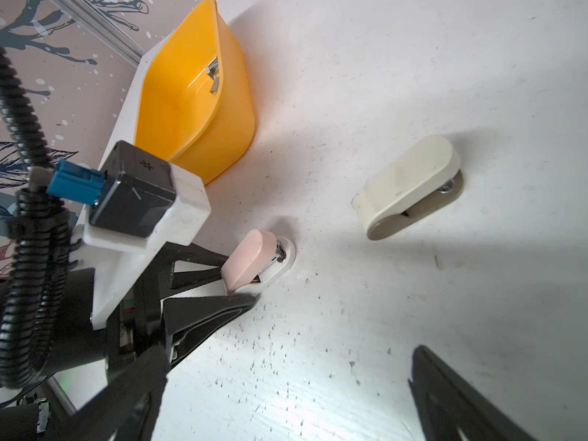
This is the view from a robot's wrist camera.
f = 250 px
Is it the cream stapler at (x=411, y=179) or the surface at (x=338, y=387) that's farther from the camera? The surface at (x=338, y=387)
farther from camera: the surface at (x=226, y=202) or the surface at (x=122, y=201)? The surface at (x=226, y=202)
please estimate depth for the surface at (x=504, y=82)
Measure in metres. 0.162 m
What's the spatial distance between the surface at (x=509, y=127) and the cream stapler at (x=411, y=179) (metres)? 0.075 m
